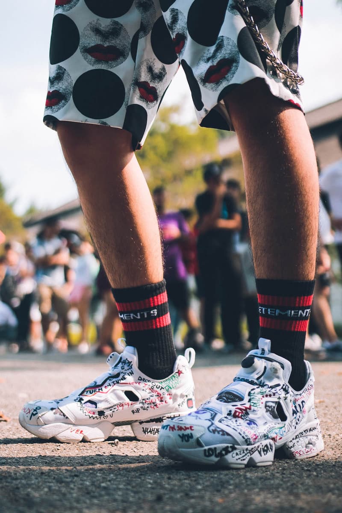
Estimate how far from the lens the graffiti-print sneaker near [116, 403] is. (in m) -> 1.49
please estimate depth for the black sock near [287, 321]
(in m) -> 1.36
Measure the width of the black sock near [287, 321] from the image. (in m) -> 0.07
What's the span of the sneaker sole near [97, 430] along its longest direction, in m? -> 0.28
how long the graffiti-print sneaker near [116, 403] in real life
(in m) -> 0.29
